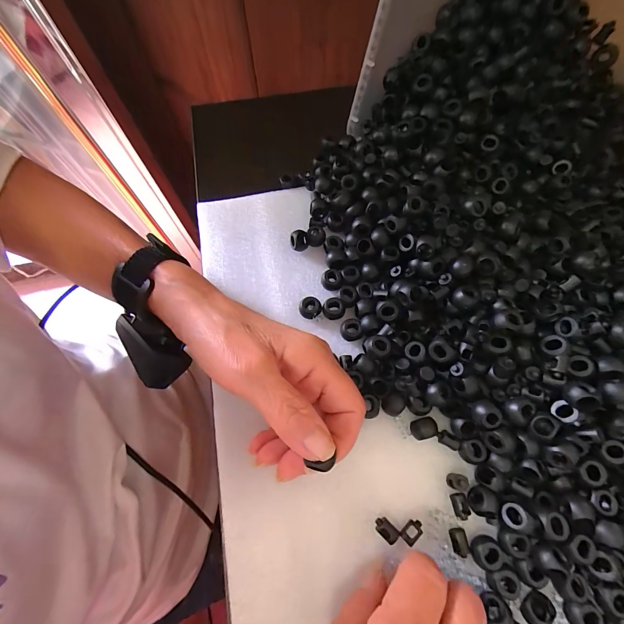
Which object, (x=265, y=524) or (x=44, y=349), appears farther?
(x=44, y=349)

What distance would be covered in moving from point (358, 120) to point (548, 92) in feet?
0.503

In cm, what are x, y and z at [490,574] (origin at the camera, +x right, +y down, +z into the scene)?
(10.6, 15.6, 18.5)

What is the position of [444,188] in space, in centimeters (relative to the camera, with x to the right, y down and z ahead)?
(10.5, -9.8, 24.8)

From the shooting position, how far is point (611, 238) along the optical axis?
242 mm

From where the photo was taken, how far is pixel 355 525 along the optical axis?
0.649 feet

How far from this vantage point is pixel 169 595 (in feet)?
1.025

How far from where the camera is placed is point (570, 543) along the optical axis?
0.181 meters

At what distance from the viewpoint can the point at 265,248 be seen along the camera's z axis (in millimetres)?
276

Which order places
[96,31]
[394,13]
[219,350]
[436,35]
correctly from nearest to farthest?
1. [219,350]
2. [394,13]
3. [436,35]
4. [96,31]

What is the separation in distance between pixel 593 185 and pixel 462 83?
14.2 cm

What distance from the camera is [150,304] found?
20.6 cm

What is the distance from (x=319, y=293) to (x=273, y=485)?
143 mm

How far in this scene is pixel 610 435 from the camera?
0.191 m

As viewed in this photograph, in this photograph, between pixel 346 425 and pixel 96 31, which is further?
pixel 96 31

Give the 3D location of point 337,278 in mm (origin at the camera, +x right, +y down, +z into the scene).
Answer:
(21, -27, 253)

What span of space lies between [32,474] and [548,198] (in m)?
0.443

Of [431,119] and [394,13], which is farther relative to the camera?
[431,119]

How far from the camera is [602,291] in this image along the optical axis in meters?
0.221

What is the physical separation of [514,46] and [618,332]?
0.227 metres

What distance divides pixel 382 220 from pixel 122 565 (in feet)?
1.160

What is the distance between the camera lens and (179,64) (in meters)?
0.517

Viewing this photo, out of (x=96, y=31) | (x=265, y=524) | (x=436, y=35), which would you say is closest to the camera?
(x=265, y=524)
